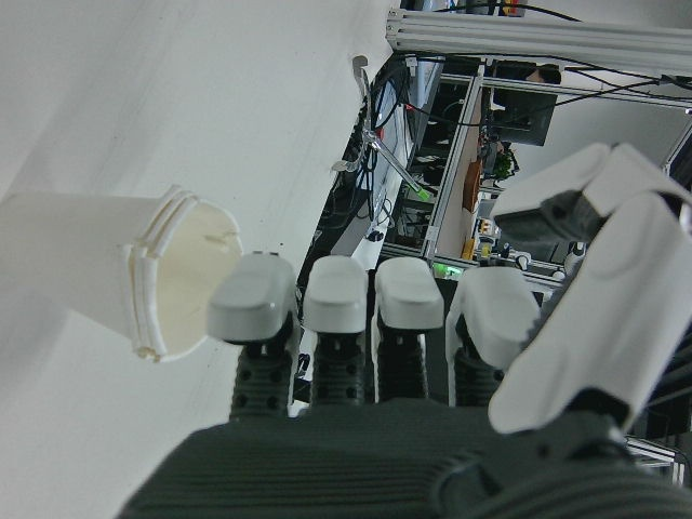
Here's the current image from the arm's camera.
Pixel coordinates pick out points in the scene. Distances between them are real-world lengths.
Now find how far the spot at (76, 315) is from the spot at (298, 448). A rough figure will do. around 306 mm
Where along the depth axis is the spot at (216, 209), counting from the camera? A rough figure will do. around 263 mm
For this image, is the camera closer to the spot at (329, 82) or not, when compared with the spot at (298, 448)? no
